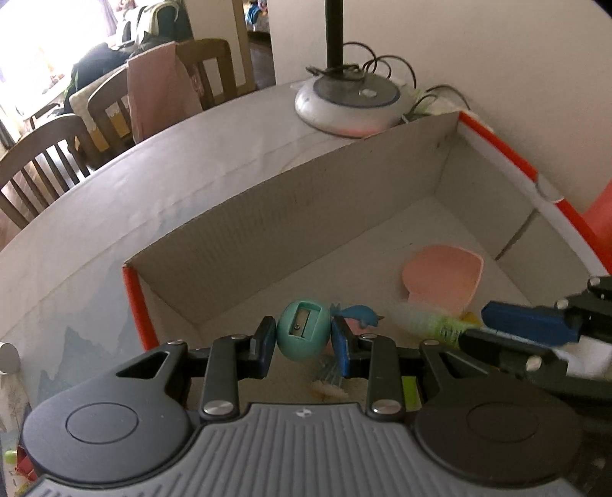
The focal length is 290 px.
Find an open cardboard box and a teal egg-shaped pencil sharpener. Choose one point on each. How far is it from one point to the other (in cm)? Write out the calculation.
Open cardboard box: pixel (268, 218), depth ≈ 17.5 cm
Teal egg-shaped pencil sharpener: pixel (303, 335), depth ≈ 14.4 cm
Offset in the image plane ≈ 6.8 cm
Depth offset = 17.5 − 14.4 = 3.1 cm
Distance = √(offset in the image plane² + depth offset²) = √(6.8² + 3.1²) = 7.5 cm
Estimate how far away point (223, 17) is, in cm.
127.6
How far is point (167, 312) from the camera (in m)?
0.162
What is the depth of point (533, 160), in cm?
34.5
